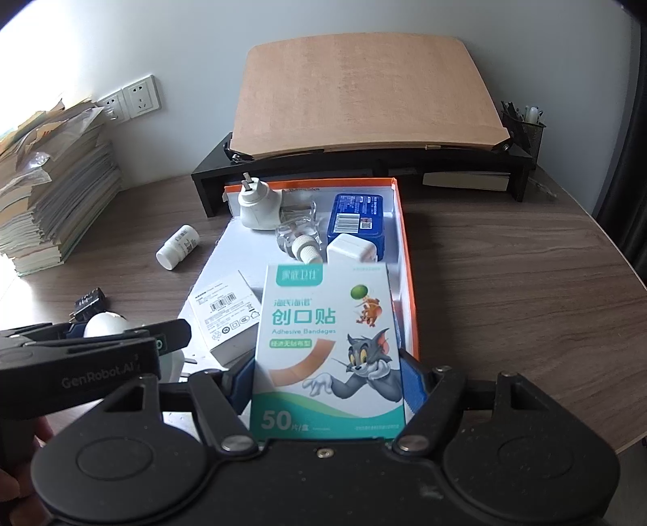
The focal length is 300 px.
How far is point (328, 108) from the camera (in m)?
0.362
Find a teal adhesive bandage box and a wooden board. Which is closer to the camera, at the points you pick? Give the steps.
Teal adhesive bandage box: pixel (326, 375), depth ≈ 11.9 cm
Wooden board: pixel (351, 90), depth ≈ 36.4 cm
Depths: 11.9 < 36.4
Answer: teal adhesive bandage box
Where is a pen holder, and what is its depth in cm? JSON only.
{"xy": [526, 136], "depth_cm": 41.8}
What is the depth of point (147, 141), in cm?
52.9
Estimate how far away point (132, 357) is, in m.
0.101
